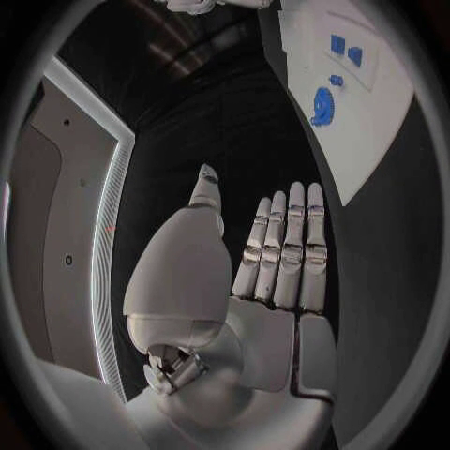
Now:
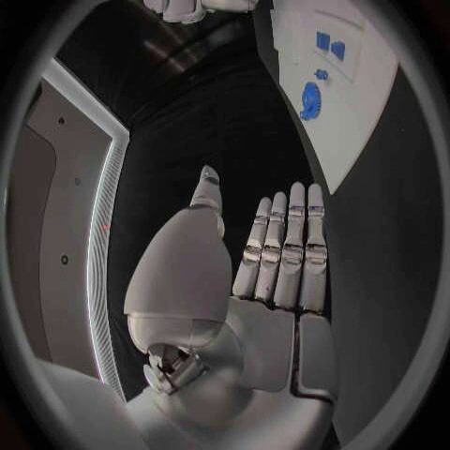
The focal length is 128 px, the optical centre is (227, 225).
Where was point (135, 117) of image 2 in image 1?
[141, 119]
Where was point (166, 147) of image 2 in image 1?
[172, 150]
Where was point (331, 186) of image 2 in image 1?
[343, 197]
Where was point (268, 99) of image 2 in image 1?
[275, 103]
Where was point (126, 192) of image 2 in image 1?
[131, 194]
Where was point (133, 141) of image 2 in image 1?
[139, 143]
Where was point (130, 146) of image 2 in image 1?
[136, 149]
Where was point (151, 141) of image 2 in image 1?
[157, 143]
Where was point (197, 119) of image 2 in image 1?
[203, 122]
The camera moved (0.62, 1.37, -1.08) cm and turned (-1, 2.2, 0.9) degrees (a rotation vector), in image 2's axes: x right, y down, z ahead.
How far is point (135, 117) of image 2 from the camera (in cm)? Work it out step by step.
Same point in image 1: (141, 119)
Lens distortion: too large to triangulate
Depth by eye ~ 126.9 cm
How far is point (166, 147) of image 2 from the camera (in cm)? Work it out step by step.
Same point in image 1: (172, 150)
Lens distortion: too large to triangulate
Depth by eye ~ 102.1 cm
